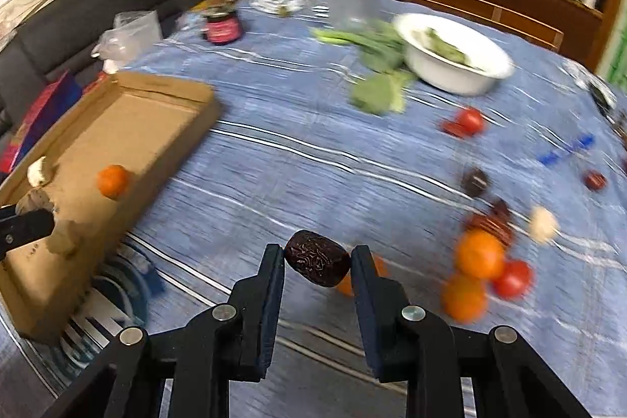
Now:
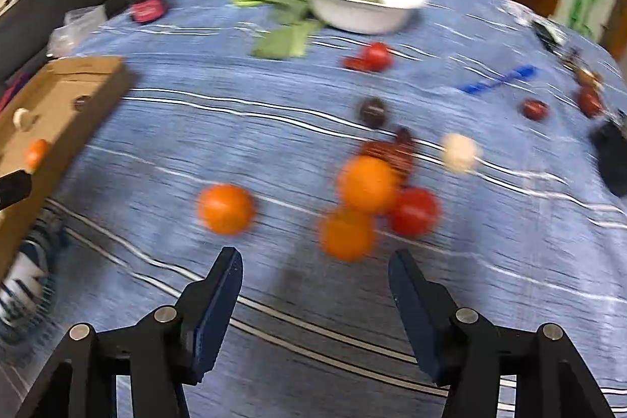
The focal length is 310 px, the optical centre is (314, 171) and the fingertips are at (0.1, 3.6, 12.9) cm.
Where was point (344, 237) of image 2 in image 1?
[467, 304]
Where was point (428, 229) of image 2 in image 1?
[521, 294]
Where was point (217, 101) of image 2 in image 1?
[323, 152]
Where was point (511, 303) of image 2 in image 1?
[572, 352]
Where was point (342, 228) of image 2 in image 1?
[460, 294]
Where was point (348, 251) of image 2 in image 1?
[468, 314]
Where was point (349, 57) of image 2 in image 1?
[446, 119]
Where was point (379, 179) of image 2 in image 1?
[490, 252]
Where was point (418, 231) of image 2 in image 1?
[515, 295]
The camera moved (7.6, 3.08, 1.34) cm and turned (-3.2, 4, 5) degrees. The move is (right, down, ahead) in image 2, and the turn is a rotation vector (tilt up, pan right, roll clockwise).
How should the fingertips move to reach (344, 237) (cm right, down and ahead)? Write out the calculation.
In image 1: (467, 304)
Lens distortion: too large to triangulate
Depth ≈ 16.5 cm
Right of the camera = (x - centre x) * depth / focal length = (344 - 314) * 16.5 / 310 = 1.6 cm
Down from the camera = (y - centre y) * depth / focal length = (237 - 171) * 16.5 / 310 = 3.5 cm
Offset = (right, down, depth) - fingertips = (1.6, 3.5, 16.5) - (0.1, 3.6, 12.9) = (1.5, -0.1, 3.6) cm
Would the fingertips close on that exact spot? no
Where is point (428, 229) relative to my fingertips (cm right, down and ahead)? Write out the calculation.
In image 1: (521, 294)
Lens distortion: too large to triangulate
Depth ≈ 17.4 cm
Right of the camera ≈ 6.8 cm
Down from the camera ≈ 3.5 cm
Offset = (right, down, depth) - fingertips = (6.8, 3.5, 17.4) - (0.1, 3.6, 12.9) = (6.7, -0.1, 4.5) cm
Would the fingertips close on that exact spot? no
